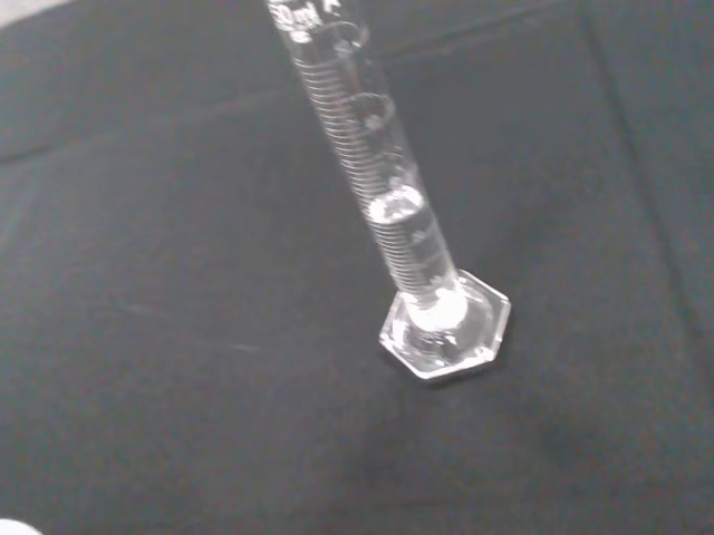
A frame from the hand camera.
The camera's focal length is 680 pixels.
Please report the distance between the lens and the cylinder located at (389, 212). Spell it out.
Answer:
twenty-six centimetres
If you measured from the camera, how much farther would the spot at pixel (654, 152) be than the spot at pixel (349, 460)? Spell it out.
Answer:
six centimetres
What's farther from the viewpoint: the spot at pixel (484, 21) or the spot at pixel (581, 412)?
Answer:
the spot at pixel (484, 21)
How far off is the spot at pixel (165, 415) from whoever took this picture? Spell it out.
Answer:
thirty-five centimetres
